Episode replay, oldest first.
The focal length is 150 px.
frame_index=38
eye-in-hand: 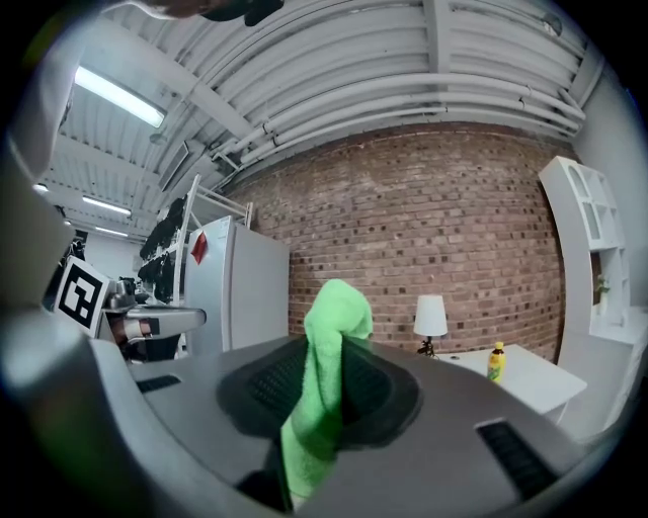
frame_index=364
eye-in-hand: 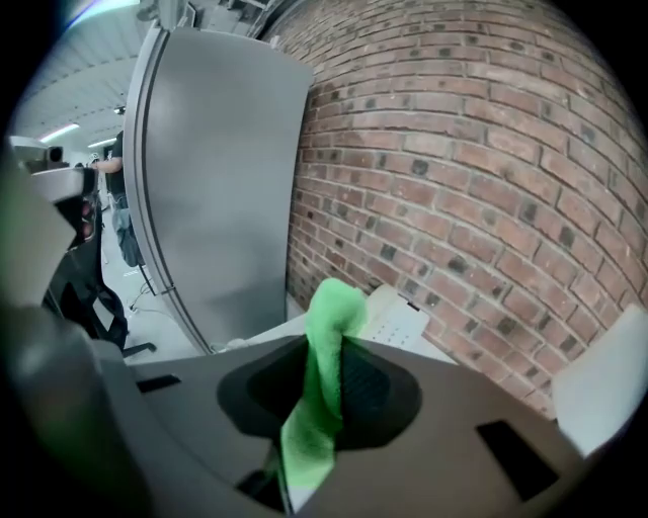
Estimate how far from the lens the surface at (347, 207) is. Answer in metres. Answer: 0.487 metres
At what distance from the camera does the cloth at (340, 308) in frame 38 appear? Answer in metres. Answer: 0.104 metres
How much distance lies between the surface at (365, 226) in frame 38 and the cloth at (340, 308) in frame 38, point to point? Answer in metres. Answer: 1.013 metres
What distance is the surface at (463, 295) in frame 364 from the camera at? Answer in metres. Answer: 0.283 metres
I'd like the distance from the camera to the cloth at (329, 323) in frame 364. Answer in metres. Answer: 0.093 metres
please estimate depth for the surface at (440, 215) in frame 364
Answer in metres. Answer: 0.295 metres
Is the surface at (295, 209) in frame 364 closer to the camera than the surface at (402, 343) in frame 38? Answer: Yes
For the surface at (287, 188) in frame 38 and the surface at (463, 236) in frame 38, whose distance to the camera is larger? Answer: The surface at (287, 188) in frame 38
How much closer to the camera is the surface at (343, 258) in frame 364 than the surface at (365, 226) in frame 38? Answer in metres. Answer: 0.492 metres
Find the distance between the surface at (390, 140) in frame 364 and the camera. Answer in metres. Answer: 0.324 metres
